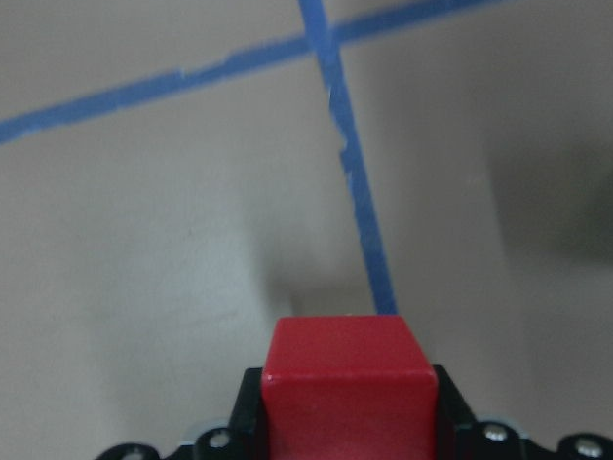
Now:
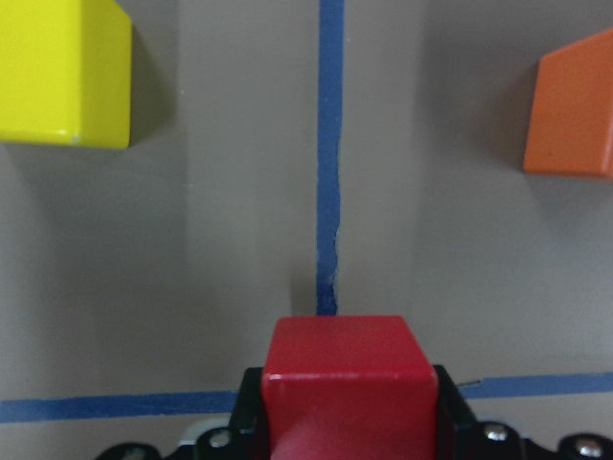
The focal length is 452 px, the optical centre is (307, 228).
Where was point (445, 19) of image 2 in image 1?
out of view
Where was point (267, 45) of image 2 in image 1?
out of view
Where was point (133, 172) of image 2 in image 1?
out of view
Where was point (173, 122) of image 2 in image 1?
out of view
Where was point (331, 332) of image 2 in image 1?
moved
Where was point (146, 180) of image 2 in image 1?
out of view
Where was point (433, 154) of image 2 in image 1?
out of view
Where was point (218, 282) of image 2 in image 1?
out of view
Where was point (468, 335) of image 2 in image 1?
out of view
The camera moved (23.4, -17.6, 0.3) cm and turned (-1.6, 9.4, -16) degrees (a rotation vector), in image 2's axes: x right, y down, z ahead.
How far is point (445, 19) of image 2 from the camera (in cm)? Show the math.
Same point in image 1: out of view, so can't triangulate
Estimated depth ≈ 18.1 cm
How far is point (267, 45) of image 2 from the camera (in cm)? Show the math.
Same point in image 1: out of view, so can't triangulate
Estimated depth ≈ 17.7 cm
